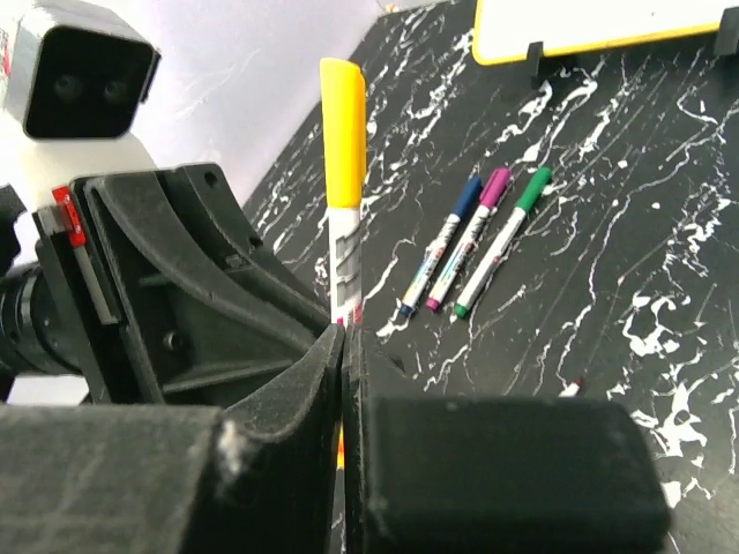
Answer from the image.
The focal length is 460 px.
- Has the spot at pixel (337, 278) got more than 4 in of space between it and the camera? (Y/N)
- Y
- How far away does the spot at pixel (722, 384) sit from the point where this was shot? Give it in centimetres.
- 23.8 cm
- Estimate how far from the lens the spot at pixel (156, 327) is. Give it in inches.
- 6.3 in
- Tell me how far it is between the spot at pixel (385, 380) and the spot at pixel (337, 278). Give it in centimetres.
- 6.1 cm
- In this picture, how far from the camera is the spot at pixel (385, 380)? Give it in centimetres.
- 9.3 cm
